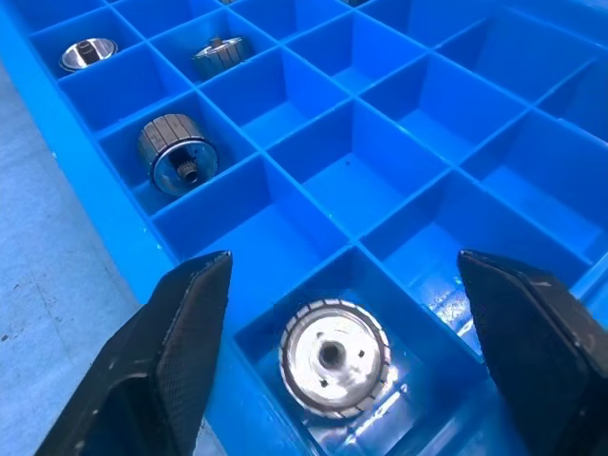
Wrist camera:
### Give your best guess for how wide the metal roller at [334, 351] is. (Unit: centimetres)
Approx. 3.4cm

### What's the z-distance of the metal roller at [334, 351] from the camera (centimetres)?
Approx. 11.6cm

